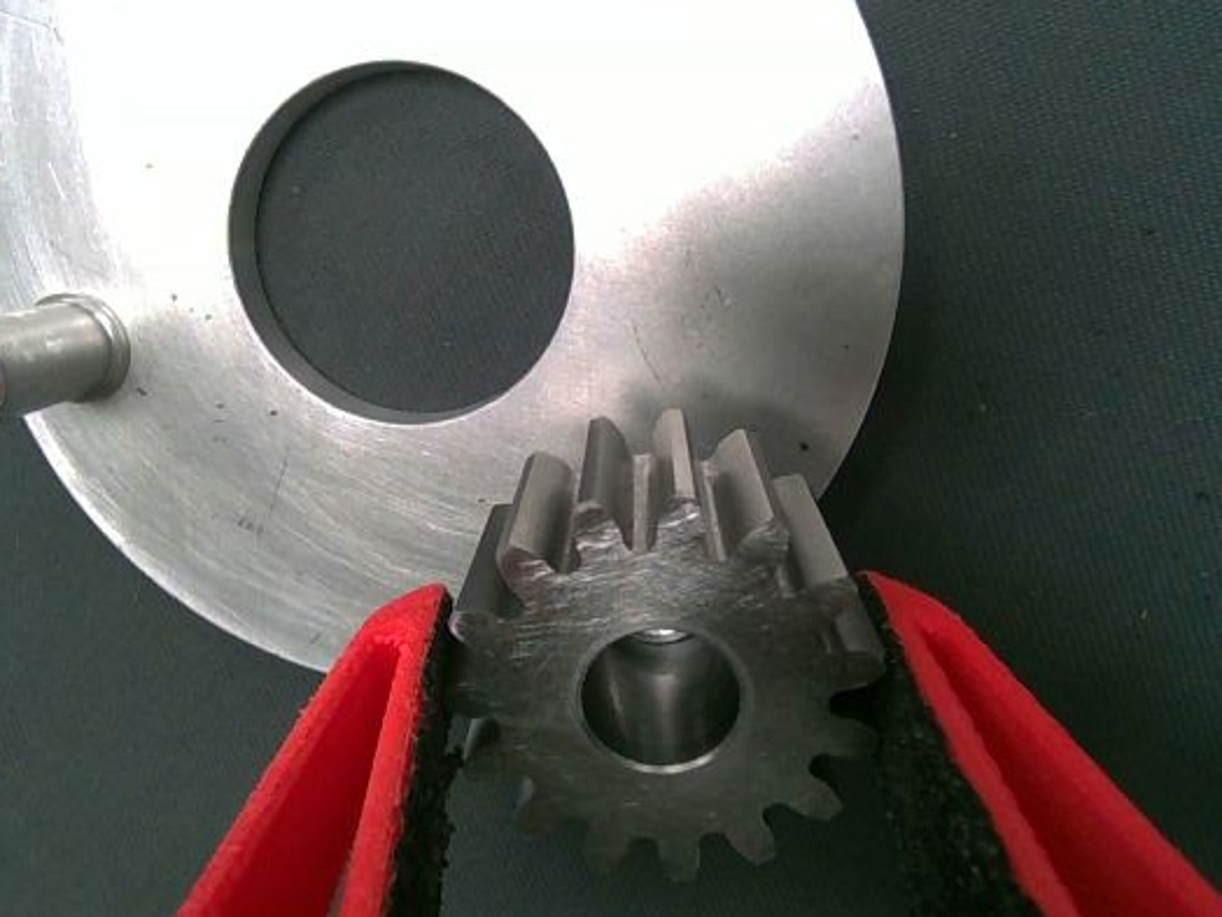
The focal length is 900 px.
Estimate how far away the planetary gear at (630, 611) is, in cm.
9.2
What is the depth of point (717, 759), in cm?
8.4
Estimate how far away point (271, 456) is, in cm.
13.7
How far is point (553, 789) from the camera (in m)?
0.086
